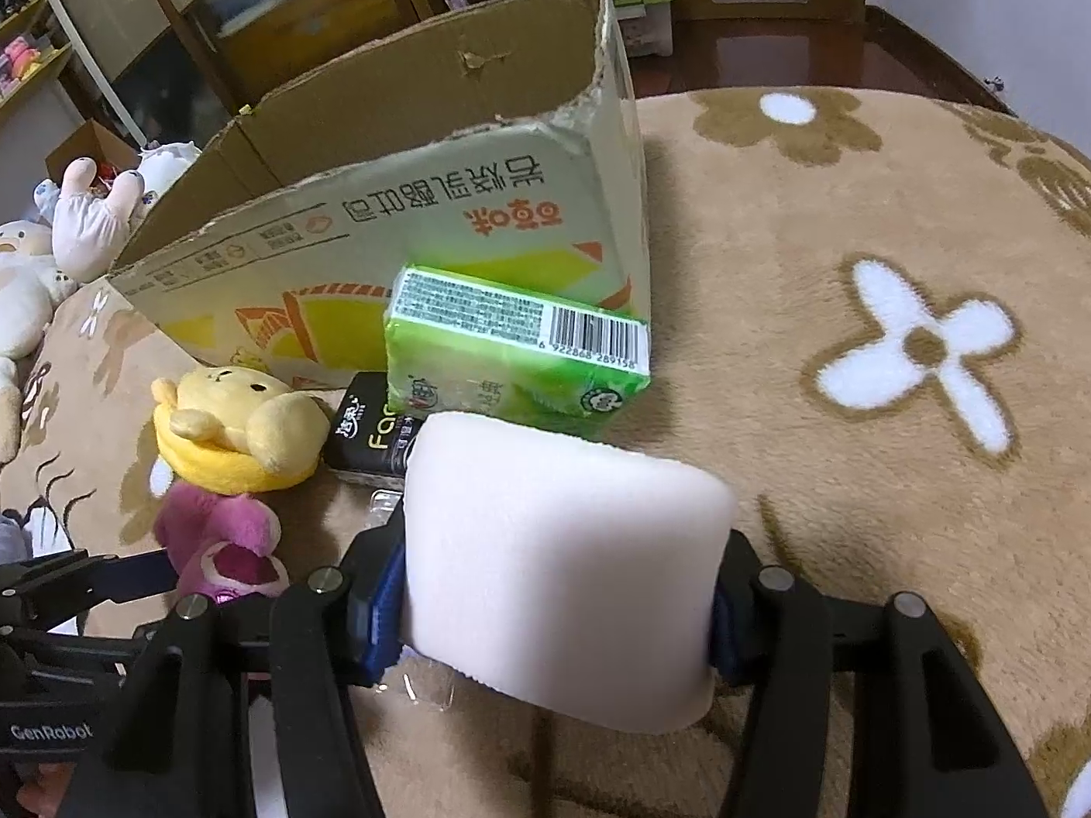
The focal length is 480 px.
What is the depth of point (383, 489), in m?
0.178
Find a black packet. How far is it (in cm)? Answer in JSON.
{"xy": [369, 442], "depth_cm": 17.1}
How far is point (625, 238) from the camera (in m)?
0.131
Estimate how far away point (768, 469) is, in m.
0.146
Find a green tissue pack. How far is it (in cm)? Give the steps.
Location: (468, 344)
Endpoints: (384, 336), (648, 372)
Span in pixels = √((648 − 384)² + (372 − 336)²) = 266 px
True span ≈ 7.3 cm
Distance from the camera = focal length × true span ÷ span in pixels = 480 × 7.3 ÷ 266 = 13.2 cm
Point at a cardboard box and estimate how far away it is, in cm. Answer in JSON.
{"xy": [476, 141], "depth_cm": 9.8}
